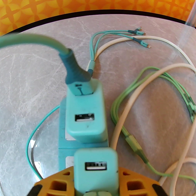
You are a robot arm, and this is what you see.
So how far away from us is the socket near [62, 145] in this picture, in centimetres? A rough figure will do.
About 11 centimetres.
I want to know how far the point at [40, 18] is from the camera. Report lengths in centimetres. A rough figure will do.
Estimated at 29 centimetres.
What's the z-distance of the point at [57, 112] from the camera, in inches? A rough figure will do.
Depth: 7 inches.
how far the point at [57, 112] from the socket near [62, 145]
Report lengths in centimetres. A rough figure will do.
Roughly 6 centimetres.
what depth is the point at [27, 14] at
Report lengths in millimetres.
That's 259 millimetres.
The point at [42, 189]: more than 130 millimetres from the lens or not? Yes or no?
No.
